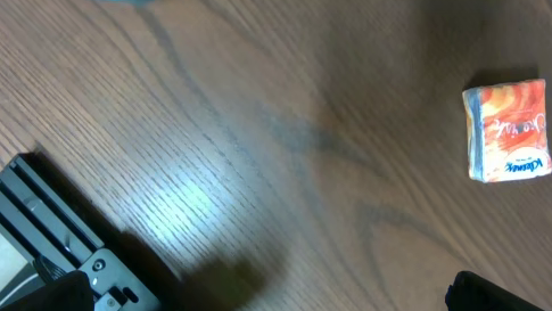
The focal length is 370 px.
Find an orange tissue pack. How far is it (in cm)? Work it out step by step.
Location: (505, 106)
Opposite edges: (503, 85), (511, 179)
Apparent span = sqrt((511 - 503)^2 + (179 - 85)^2) = 94 px
True span: about 7.1 cm
Depth = focal length * true span / apparent span = 370 * 7.1 / 94 = 27.9 cm
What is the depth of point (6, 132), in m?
0.323
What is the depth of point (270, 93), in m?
0.309
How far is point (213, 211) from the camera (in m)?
0.319
